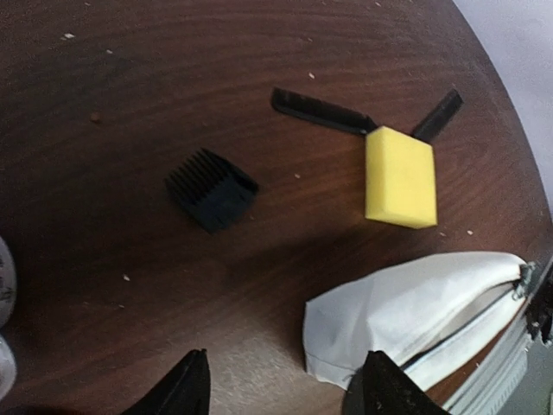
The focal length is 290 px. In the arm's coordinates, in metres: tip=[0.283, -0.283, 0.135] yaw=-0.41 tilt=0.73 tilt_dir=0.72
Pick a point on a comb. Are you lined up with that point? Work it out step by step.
Comb: at (208, 186)
Spot straight below the gripper: (228, 319)
Gap right in the image ≈ -0.021 m
Gap up in the image ≈ 0.100 m
Image right, in the arm's axes = (cos(yaw), sin(yaw)) = (cos(-0.41), sin(-0.41)) = (0.917, -0.399)
Image up, in the arm's axes = (-sin(yaw), cos(yaw)) = (0.399, 0.917)
Move = gap right × image right + gap up × image up = -0.021 × (0.917, -0.399) + 0.100 × (0.399, 0.917) = (0.021, 0.100) m
Goal = tip + move = (0.283, -0.283) + (0.021, 0.100) = (0.304, -0.183) m
Distance to move = √(0.021² + 0.100²) = 0.102 m
Lined up (within 0.02 m)? 0.102 ≥ 0.02, so no
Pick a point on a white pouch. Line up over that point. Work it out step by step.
White pouch: at (430, 310)
Spot straight below the gripper: (228, 319)
Gap right in the image ≈ 0.110 m
Gap up in the image ≈ 0.008 m
Image right, in the arm's axes = (cos(yaw), sin(yaw)) = (cos(-0.41), sin(-0.41)) = (0.917, -0.399)
Image up, in the arm's axes = (-sin(yaw), cos(yaw)) = (0.399, 0.917)
Move = gap right × image right + gap up × image up = 0.110 × (0.917, -0.399) + 0.008 × (0.399, 0.917) = (0.104, -0.037) m
Goal = tip + move = (0.283, -0.283) + (0.104, -0.037) = (0.387, -0.320) m
Distance to move = √(0.104² + (-0.037)²) = 0.110 m
Lined up to begin with (within 0.02 m)? 0.110 ≥ 0.02, so no
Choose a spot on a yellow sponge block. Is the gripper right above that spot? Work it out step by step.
Yellow sponge block: at (400, 160)
Spot straight below the gripper: (228, 319)
Gap right in the image ≈ 0.146 m
Gap up in the image ≈ 0.138 m
Image right, in the arm's axes = (cos(yaw), sin(yaw)) = (cos(-0.41), sin(-0.41)) = (0.917, -0.399)
Image up, in the arm's axes = (-sin(yaw), cos(yaw)) = (0.399, 0.917)
Move = gap right × image right + gap up × image up = 0.146 × (0.917, -0.399) + 0.138 × (0.399, 0.917) = (0.189, 0.068) m
Goal = tip + move = (0.283, -0.283) + (0.189, 0.068) = (0.472, -0.215) m
Distance to move = √(0.189² + 0.068²) = 0.201 m
Lined up (within 0.02 m)? 0.201 ≥ 0.02, so no
